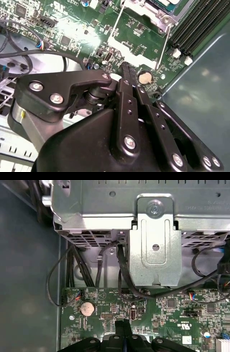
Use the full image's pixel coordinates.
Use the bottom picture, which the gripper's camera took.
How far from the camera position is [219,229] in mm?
135

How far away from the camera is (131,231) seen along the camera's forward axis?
13.4cm

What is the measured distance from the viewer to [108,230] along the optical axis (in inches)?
5.55

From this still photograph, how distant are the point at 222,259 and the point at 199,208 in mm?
71

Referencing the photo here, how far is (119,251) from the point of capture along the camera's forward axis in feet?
0.494

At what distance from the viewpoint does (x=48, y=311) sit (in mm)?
177

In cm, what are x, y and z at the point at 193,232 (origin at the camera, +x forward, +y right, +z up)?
(14.3, 8.1, 3.5)

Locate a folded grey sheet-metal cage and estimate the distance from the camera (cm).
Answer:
(154, 244), 13.3 cm

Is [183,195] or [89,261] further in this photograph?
[89,261]

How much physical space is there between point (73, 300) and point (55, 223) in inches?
4.04

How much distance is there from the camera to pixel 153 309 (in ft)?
0.686

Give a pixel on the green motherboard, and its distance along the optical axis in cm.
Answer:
[172,316], 20.8 cm

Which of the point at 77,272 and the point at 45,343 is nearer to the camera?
the point at 45,343

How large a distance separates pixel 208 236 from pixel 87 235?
13.4 centimetres

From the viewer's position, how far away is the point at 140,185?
135mm

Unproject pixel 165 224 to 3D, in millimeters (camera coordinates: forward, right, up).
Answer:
(133, 48, 41)

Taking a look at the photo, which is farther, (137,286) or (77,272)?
(77,272)

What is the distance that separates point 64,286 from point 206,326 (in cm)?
22.0

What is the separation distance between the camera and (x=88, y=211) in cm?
13.5
